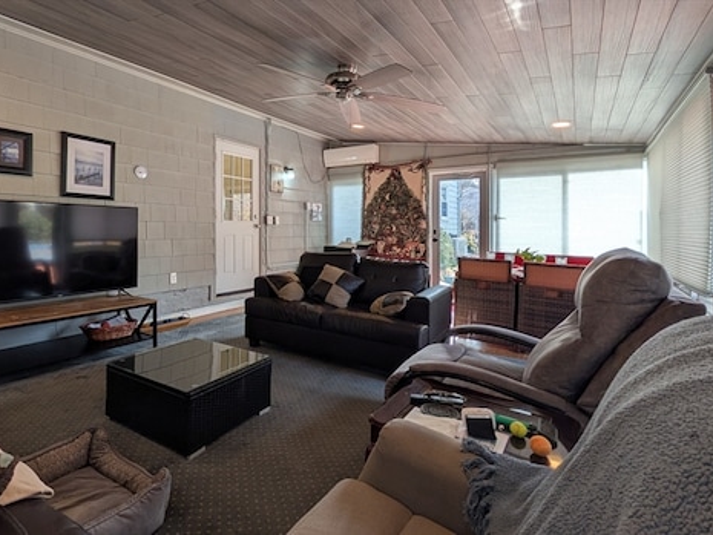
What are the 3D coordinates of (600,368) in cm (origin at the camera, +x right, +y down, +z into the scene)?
(95, 40, 172)

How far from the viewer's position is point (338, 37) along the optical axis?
298 centimetres

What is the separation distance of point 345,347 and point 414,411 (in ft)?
5.98

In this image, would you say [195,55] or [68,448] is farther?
[195,55]

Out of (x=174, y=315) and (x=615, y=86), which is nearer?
(x=615, y=86)

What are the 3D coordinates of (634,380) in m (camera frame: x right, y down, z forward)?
(0.46, 0.19, 0.74)

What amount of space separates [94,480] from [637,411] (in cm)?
184

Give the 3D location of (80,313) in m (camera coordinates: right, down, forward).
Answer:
(-2.28, 0.38, 3.09)

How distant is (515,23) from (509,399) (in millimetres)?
2199

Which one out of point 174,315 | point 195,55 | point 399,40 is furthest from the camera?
point 174,315

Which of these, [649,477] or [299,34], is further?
[299,34]

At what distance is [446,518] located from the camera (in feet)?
3.45

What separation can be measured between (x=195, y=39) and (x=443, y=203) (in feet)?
14.8

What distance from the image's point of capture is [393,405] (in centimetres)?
173

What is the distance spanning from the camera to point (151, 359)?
243cm

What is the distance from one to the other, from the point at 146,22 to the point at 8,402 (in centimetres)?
295

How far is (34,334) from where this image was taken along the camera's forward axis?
334 cm

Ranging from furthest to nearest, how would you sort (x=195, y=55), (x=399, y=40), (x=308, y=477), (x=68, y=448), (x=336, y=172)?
1. (x=336, y=172)
2. (x=195, y=55)
3. (x=399, y=40)
4. (x=308, y=477)
5. (x=68, y=448)

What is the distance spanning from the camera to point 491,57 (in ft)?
10.1

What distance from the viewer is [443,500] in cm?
106

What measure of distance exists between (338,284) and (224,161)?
106 inches

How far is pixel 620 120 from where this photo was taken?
4441mm

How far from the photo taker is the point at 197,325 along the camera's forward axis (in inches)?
181
